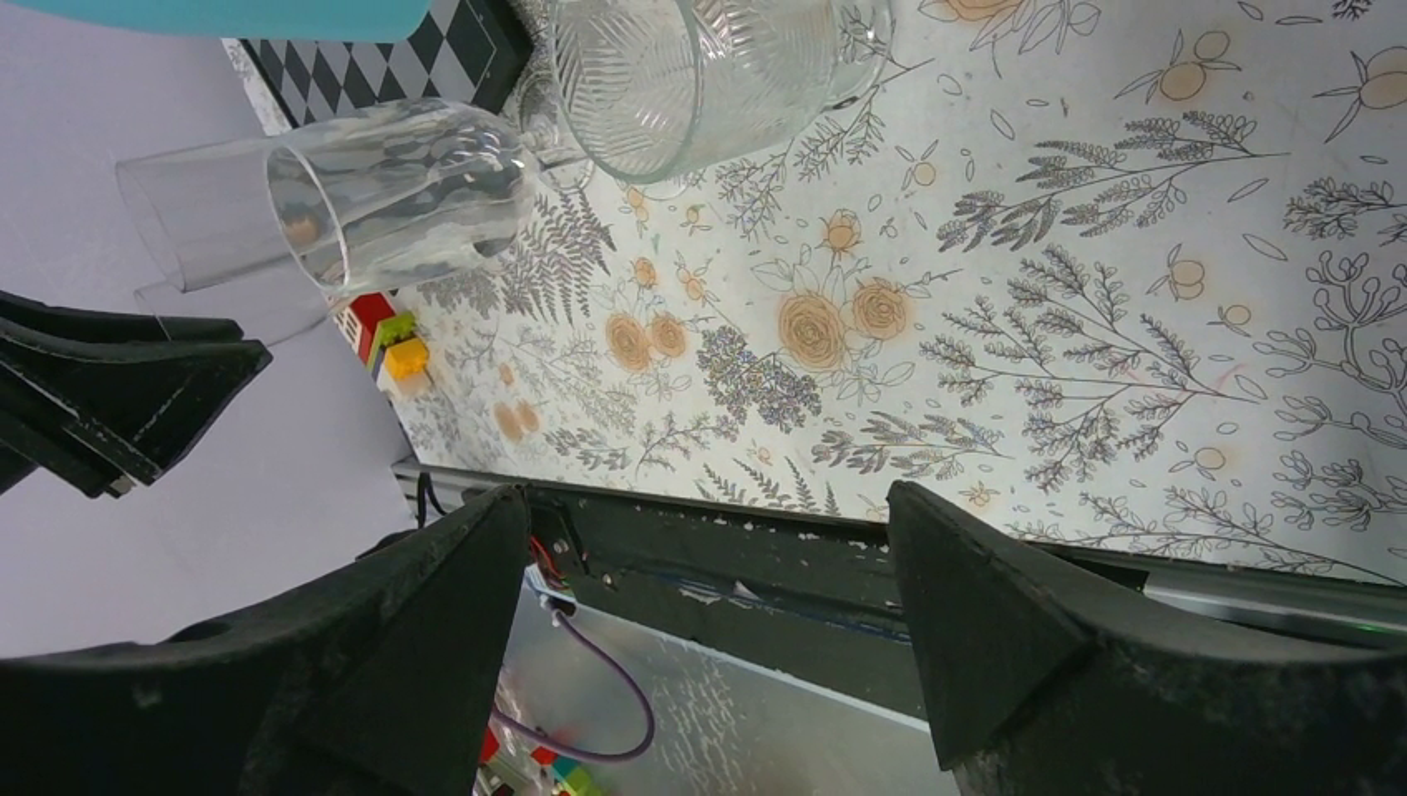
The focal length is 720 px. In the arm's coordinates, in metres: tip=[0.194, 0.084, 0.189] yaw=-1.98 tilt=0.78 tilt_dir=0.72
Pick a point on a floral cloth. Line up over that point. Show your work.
Floral cloth: at (1032, 297)
Spot straight below the gripper: (1041, 252)
Error right in the picture ≈ 0.001 m
Error up in the picture ≈ -0.018 m
Picture right, in the arm's axes = (cos(yaw), sin(yaw)) = (cos(-1.98), sin(-1.98)) = (-0.398, -0.917)
Picture up, in the arm's axes = (-sin(yaw), cos(yaw)) = (0.917, -0.398)
Move = error right × picture right + error up × picture up = 0.001 × (-0.398, -0.917) + (-0.018) × (0.917, -0.398) = (-0.017, 0.006) m
Target = tip + move = (0.194, 0.084) + (-0.017, 0.006) = (0.177, 0.090) m
Length of the move = √((-0.017)² + 0.006²) = 0.018 m
Lined up to begin with (within 0.02 m)? 0.018 < 0.02, so yes
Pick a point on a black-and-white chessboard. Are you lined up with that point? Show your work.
Black-and-white chessboard: at (462, 58)
Spot straight below the gripper: (1041, 252)
Error right in the picture ≈ -0.337 m
Error up in the picture ≈ 0.043 m
Picture right, in the arm's axes = (cos(yaw), sin(yaw)) = (cos(-1.98), sin(-1.98)) = (-0.398, -0.917)
Picture up, in the arm's axes = (-sin(yaw), cos(yaw)) = (0.917, -0.398)
Move = error right × picture right + error up × picture up = -0.337 × (-0.398, -0.917) + 0.043 × (0.917, -0.398) = (0.174, 0.292) m
Target = tip + move = (0.194, 0.084) + (0.174, 0.292) = (0.368, 0.376) m
Length of the move = √(0.174² + 0.292²) = 0.340 m
Lined up (within 0.02 m)? 0.340 ≥ 0.02, so no
